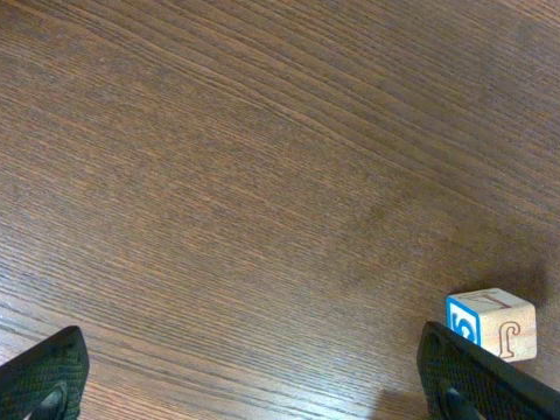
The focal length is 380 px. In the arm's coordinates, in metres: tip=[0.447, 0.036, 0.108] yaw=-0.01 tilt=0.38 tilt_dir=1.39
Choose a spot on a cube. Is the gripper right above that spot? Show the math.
Cube: at (489, 315)
Going straight down, the gripper lands at: (239, 254)
Gap right in the image ≈ 0.126 m
Gap up in the image ≈ -0.027 m
Image right, in the arm's axes = (cos(yaw), sin(yaw)) = (cos(-0.01), sin(-0.01)) = (1.000, -0.010)
Image up, in the arm's axes = (-sin(yaw), cos(yaw)) = (0.010, 1.000)
Move = gap right × image right + gap up × image up = 0.126 × (1.000, -0.010) + (-0.027) × (0.010, 1.000) = (0.126, -0.028) m
Target = tip + move = (0.447, 0.036) + (0.126, -0.028) = (0.573, 0.008) m
Length of the move = √(0.126² + (-0.028)²) = 0.129 m
Lined up (within 0.02 m)? 0.129 ≥ 0.02, so no
